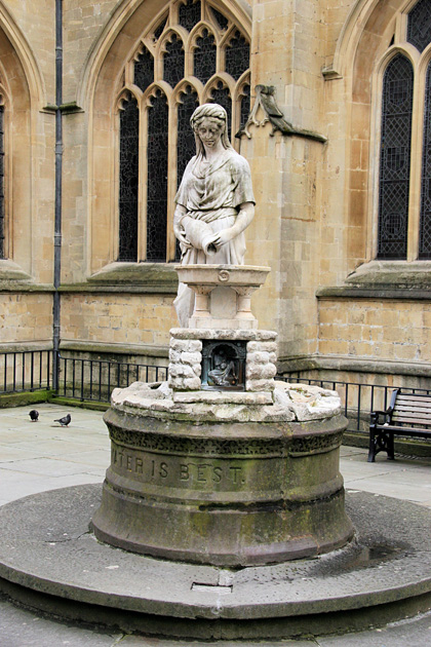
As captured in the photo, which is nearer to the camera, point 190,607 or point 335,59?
point 190,607

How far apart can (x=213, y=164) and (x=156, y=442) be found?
227cm

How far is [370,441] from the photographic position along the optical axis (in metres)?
10.8

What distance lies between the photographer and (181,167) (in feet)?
51.6

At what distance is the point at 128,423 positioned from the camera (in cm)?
628

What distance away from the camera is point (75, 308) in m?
16.5

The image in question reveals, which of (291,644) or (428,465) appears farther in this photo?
(428,465)

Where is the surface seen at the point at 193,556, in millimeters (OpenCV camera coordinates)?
(-146, 1542, 5883)

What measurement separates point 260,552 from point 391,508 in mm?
1966

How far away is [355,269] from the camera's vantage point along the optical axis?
13422 mm

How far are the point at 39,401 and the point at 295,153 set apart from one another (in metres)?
6.15

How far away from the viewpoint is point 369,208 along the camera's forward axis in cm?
1346

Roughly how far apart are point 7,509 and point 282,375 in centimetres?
619

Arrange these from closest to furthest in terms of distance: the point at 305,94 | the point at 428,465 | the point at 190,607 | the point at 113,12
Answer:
the point at 190,607
the point at 428,465
the point at 305,94
the point at 113,12

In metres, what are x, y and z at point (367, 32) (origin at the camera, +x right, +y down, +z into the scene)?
(2.26, -4.31, 13.14)

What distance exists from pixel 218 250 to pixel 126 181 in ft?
32.8

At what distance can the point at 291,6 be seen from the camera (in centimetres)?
1266

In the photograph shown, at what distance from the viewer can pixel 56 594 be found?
544 centimetres

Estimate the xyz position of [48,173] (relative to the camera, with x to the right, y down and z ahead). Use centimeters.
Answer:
(-313, -282, 1664)

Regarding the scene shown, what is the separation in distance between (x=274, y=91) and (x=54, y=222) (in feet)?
18.6

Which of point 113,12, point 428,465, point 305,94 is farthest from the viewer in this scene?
point 113,12

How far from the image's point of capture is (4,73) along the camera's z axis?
16.4 m

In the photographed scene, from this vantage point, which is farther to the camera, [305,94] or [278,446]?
[305,94]
